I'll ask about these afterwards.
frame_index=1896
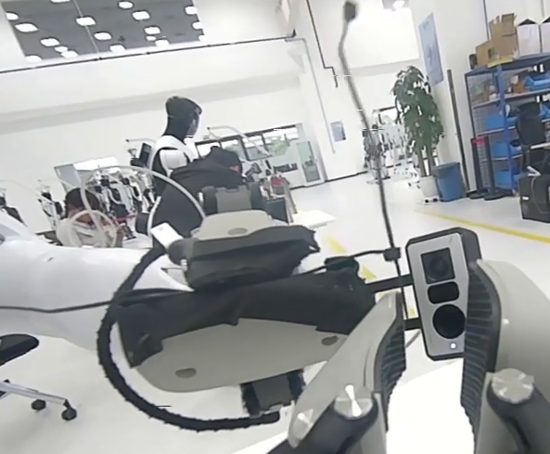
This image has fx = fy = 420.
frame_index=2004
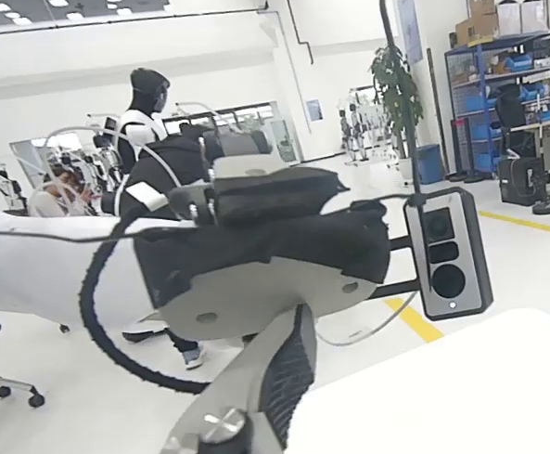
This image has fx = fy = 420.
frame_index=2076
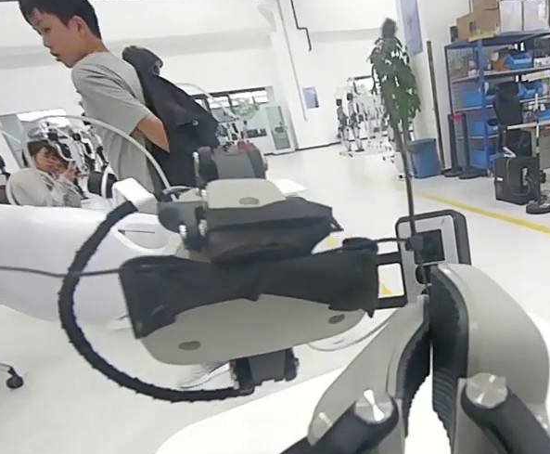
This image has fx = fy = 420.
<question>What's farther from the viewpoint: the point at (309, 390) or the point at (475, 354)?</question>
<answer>the point at (309, 390)</answer>
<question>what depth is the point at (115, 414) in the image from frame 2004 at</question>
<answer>235 centimeters</answer>
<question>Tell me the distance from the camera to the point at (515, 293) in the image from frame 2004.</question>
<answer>197 centimeters</answer>
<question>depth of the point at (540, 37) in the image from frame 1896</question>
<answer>404 centimeters</answer>
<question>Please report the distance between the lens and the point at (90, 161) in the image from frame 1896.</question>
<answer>739 centimeters</answer>
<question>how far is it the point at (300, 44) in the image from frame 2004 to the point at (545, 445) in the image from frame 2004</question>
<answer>742 centimeters</answer>
